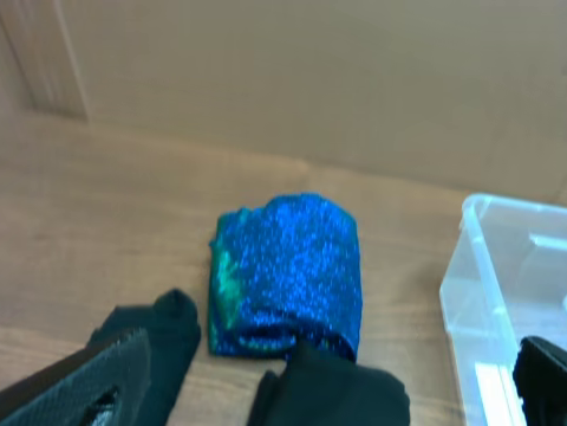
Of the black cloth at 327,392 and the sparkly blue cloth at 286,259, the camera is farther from the sparkly blue cloth.
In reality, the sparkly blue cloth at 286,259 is 158 mm wide.
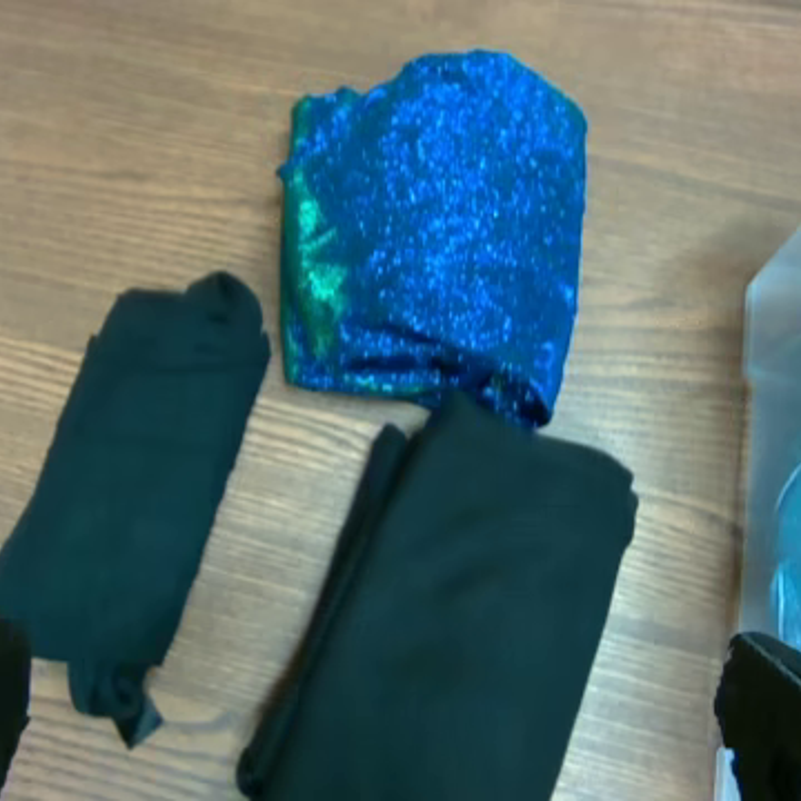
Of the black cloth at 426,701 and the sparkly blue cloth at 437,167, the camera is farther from the sparkly blue cloth.
